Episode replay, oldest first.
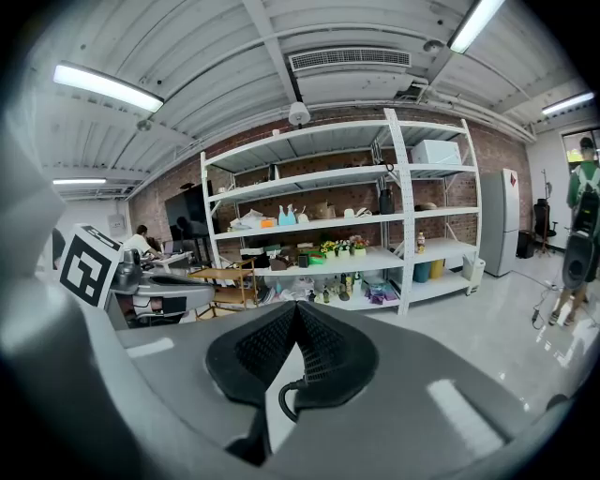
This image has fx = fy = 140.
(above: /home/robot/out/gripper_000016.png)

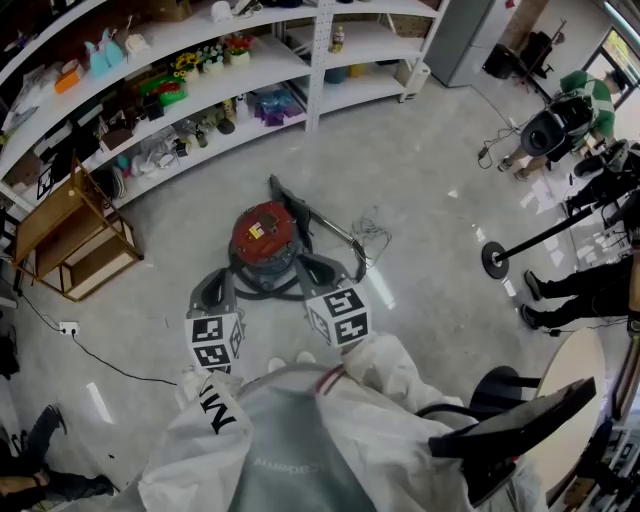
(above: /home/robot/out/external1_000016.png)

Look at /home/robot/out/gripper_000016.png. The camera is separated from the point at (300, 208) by 181 centimetres.
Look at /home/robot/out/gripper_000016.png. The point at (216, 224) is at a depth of 157 centimetres.
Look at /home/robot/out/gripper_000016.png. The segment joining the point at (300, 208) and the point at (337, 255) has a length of 76 centimetres.
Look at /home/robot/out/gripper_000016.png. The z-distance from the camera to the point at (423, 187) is 146 centimetres.
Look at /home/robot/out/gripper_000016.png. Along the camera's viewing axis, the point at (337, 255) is 150 centimetres out.
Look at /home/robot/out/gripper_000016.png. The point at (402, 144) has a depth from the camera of 90 centimetres.
